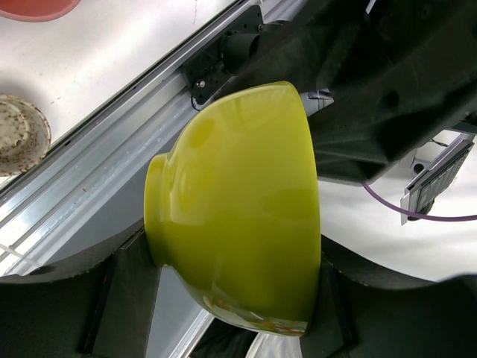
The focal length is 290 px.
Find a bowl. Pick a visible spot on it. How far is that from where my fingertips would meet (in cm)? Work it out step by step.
Where the fingertips would meet: pixel (225, 215), depth ≈ 14.9 cm
Bowl: pixel (232, 208), depth ≈ 9.0 cm
Forward = object depth − fingertip depth = 9.0 − 14.9 = -5.9 cm
Right of the fingertips ≈ 0.5 cm
Down from the fingertips ≈ -0.9 cm
Straight-line distance = √(forward² + right² + down²) = √((-5.9)² + 0.5² + (-0.9)²) = 6.0 cm
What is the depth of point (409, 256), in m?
1.28
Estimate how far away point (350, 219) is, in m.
1.31
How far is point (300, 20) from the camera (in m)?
0.14
